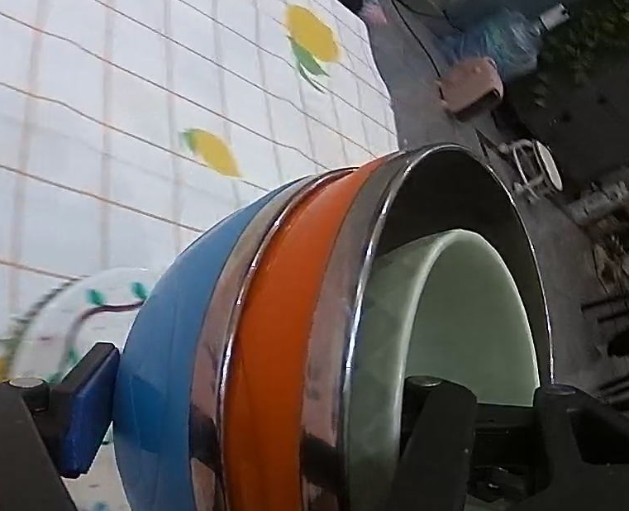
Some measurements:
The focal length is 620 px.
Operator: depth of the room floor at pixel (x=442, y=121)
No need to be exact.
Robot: Around 7ft
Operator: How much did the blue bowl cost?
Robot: I can't tell what the blue bowl cost just from looking at it.
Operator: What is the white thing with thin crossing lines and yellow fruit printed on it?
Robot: A tablecloth.
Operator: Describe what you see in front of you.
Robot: My gripper is at a stack of nested blue, orange and pale green bowls, beside a white checked tablecloth with yellow fruit prints and a patterned plate, with a cluttered grey floor beyond.
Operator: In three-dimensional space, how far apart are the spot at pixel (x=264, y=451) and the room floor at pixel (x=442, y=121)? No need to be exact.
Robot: Around 7ft
